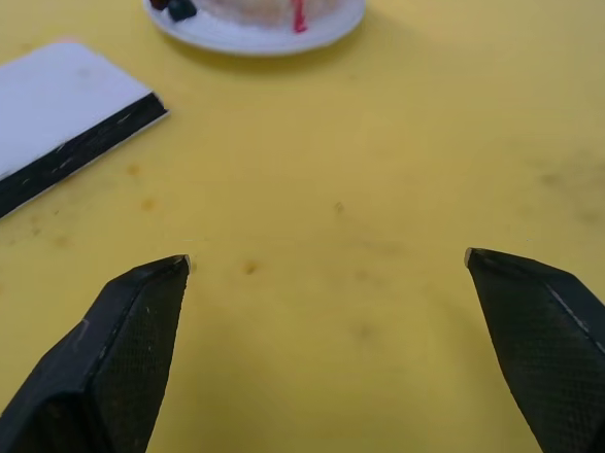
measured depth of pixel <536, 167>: 0.17 m
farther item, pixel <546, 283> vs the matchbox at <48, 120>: The matchbox at <48, 120>
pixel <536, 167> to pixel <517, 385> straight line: 0.12 m
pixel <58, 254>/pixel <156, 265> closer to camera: Pixel <156, 265>
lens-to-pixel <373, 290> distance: 0.13 m
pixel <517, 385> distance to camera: 0.08 m
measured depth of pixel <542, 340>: 0.07 m
